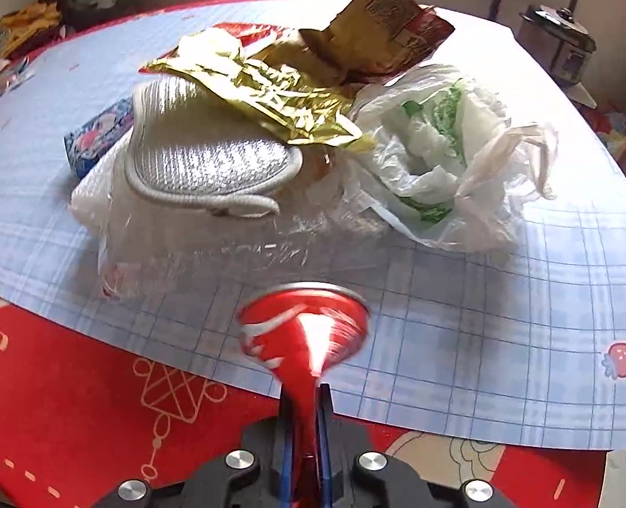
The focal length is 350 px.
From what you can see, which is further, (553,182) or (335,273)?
(553,182)

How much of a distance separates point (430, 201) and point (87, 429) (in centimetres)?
26.5

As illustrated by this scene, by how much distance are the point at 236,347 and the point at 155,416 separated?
0.221 ft

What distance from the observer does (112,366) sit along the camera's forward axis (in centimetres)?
19.4

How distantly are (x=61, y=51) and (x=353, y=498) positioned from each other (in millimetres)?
923

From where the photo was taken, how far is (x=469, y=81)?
214mm

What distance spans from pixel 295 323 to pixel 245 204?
0.223 feet

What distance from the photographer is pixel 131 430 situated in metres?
0.172

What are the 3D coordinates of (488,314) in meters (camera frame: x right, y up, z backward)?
(0.113, -0.035, -0.200)

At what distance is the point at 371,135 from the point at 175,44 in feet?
1.333

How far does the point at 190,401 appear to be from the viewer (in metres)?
0.182

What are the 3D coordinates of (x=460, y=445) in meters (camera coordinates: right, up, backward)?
(0.085, -0.105, -0.162)

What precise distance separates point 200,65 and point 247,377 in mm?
188

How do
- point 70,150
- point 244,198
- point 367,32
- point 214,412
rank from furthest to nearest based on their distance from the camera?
point 70,150
point 367,32
point 214,412
point 244,198

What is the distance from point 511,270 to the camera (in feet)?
0.705

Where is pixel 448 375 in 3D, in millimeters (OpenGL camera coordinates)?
(80, -69, -183)

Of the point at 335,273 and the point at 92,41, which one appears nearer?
the point at 335,273

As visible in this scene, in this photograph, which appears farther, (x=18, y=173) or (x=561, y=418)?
(x=18, y=173)

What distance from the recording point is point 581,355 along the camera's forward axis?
17.1 centimetres

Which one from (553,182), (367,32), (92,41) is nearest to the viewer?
(367,32)

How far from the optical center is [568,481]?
0.457ft

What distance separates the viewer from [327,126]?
19.5 cm

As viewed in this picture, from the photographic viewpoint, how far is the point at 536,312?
19.6 cm
